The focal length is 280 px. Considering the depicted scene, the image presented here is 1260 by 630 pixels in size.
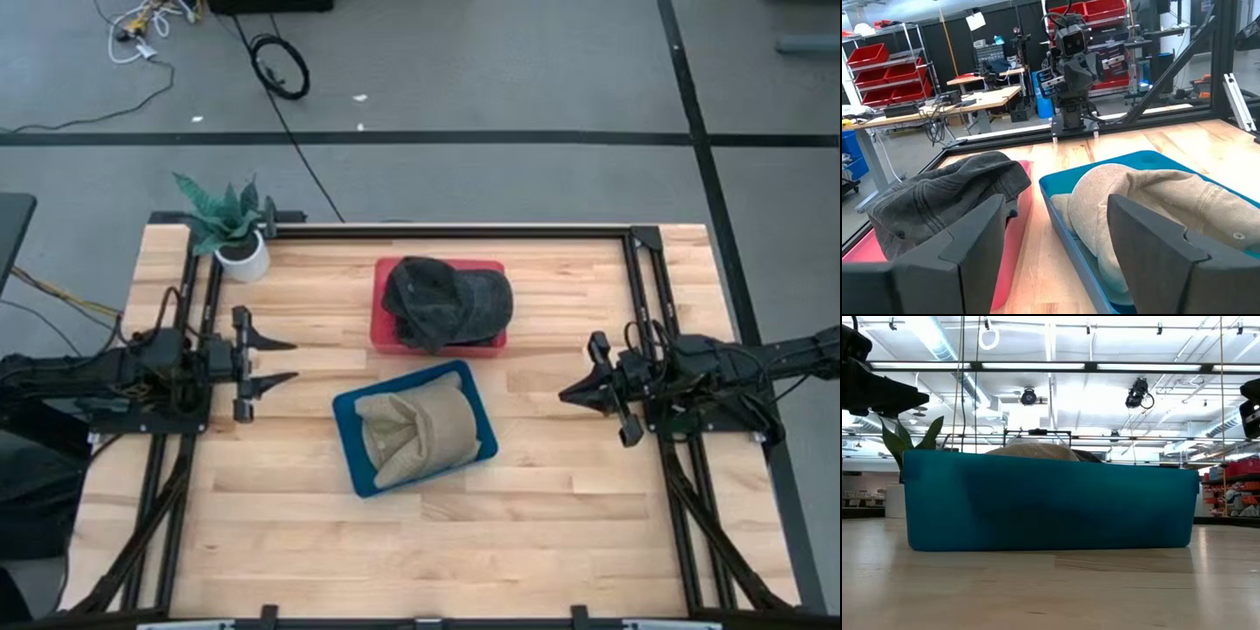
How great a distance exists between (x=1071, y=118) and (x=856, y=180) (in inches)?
121.81

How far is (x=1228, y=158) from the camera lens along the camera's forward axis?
53.1 cm

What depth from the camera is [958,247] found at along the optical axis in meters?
0.063

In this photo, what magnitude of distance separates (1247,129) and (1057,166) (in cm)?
41.4

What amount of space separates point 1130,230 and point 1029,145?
684mm

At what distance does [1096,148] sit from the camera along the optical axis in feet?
2.188

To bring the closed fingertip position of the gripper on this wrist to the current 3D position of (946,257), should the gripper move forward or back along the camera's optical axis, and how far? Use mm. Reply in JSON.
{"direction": "back", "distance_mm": 52}

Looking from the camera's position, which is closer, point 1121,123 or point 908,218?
point 908,218

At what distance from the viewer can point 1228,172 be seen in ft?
1.594

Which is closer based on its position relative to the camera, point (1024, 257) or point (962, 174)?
point (962, 174)

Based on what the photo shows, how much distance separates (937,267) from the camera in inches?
2.11

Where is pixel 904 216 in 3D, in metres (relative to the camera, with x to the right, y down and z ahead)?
(-0.152, 0.062, 0.281)

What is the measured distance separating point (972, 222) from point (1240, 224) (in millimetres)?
266

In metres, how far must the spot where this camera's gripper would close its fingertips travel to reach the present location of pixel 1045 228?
0.313

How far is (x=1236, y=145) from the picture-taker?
0.576 metres

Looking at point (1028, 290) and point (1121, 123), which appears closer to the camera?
point (1028, 290)

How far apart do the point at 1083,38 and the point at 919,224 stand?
44.4 centimetres

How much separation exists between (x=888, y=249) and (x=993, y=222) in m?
0.258

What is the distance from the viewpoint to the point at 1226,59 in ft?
2.192

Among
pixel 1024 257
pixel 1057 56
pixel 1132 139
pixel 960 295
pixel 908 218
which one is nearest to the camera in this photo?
pixel 960 295

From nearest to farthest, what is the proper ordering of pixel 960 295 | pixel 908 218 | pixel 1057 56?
1. pixel 960 295
2. pixel 908 218
3. pixel 1057 56

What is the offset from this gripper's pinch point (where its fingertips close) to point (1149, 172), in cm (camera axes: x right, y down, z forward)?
(10.7, -0.3, 21.5)

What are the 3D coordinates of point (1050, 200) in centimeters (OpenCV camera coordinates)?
(-0.2, 5.6, 36.8)

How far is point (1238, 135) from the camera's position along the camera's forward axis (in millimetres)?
619

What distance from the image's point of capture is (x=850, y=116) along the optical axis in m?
2.162

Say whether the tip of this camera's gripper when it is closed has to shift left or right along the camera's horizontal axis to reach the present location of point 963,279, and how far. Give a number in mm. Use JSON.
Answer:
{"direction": "left", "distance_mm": 21}

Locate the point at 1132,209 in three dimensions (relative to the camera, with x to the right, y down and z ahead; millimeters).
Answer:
(26, 17, 91)
